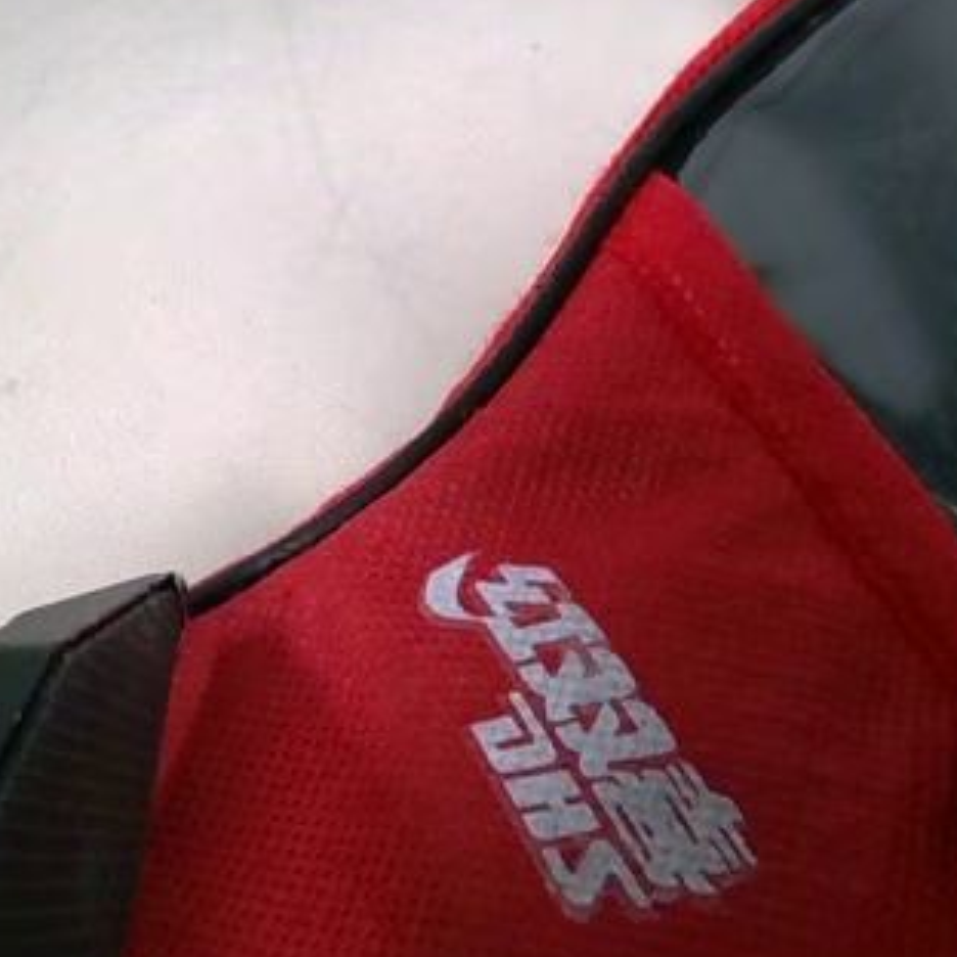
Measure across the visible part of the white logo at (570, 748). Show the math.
True size ≈ 3.3 cm
Edges: (436, 569), (682, 898)
Size in the image = sqrt((682 - 436)^2 + (898 - 569)^2) = 411 px
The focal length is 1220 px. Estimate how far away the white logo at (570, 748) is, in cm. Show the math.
Depth = focal length * true size / size in the image = 1220 * 3.3 / 411 = 9.8 cm
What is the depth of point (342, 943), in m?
0.09
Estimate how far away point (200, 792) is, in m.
0.10
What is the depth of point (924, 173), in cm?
11.7
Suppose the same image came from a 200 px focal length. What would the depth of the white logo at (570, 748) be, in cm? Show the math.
Depth = focal length * true size / size in the image = 200 * 3.3 / 411 = 1.6 cm
